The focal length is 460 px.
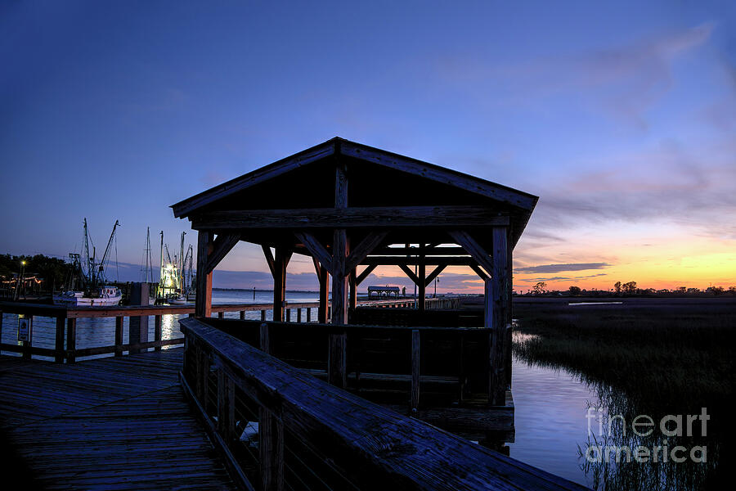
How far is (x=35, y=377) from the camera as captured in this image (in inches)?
323

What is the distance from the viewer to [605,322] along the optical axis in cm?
3594

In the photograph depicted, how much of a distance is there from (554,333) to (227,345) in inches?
1168

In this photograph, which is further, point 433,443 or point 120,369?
point 120,369

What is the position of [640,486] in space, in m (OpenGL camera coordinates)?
(4.25, -3.75, -7.20)

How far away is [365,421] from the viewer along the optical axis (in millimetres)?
1449

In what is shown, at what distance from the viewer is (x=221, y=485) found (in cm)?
373

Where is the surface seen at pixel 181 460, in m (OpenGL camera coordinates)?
(-1.74, -2.00, -4.31)

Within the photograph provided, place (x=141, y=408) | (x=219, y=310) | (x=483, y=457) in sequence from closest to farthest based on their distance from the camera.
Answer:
(x=483, y=457), (x=141, y=408), (x=219, y=310)

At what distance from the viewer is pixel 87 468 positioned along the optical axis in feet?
13.5

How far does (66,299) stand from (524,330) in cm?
5624

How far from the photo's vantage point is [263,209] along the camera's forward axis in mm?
9062

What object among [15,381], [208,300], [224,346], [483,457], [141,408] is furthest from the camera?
[208,300]

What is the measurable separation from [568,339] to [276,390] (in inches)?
1064

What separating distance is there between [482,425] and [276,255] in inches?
306

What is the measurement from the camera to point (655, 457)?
818 cm

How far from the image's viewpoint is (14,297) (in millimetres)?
69312

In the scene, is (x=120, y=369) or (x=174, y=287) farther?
(x=174, y=287)

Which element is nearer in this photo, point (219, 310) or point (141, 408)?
point (141, 408)

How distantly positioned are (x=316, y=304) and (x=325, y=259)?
941 cm

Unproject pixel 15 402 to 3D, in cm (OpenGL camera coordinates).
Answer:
(-493, -219, -646)

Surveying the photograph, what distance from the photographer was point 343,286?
27.1 ft

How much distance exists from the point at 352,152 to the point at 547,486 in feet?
25.8
